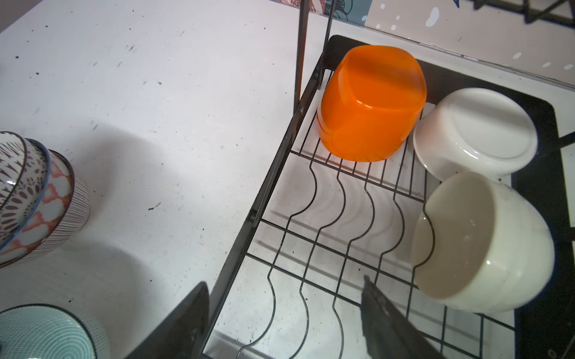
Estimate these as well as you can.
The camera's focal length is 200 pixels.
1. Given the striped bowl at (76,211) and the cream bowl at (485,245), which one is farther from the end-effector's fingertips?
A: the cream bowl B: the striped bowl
B
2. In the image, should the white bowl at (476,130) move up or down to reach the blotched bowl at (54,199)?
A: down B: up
A
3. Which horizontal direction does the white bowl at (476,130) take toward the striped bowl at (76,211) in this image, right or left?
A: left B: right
A
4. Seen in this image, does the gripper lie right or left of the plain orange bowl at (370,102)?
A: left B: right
A
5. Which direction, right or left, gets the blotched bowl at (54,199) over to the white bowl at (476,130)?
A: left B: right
B
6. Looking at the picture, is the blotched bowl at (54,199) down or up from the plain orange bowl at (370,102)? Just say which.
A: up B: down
B
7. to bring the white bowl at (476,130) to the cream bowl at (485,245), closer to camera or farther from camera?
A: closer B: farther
A
